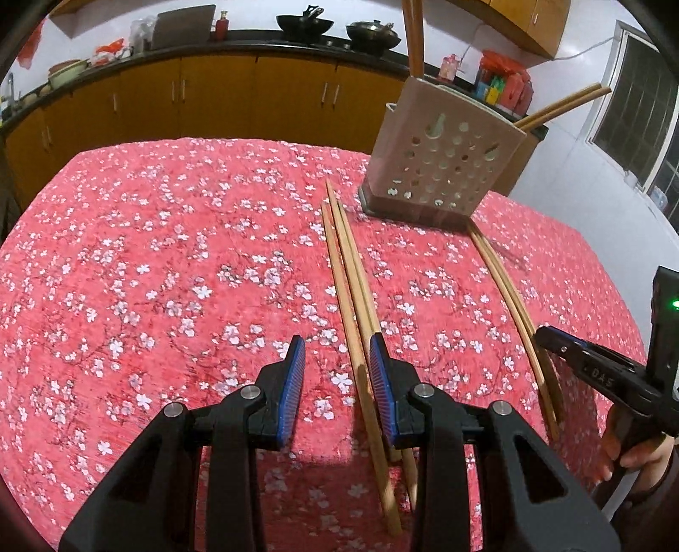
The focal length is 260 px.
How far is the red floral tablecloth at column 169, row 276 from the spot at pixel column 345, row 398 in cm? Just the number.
14.5

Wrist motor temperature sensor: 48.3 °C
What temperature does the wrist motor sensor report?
The wrist motor sensor reports a temperature of 48.3 °C.

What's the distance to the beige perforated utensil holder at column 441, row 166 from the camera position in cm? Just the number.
21.9

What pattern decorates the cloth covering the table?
The cloth is decorated with a pattern of small white blossoms and thin branches.

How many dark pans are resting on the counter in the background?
Two pans.

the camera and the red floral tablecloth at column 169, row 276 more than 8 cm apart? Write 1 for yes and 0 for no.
1

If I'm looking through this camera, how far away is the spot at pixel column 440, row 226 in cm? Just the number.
27.7

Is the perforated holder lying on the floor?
No, the perforated holder is standing on the table.

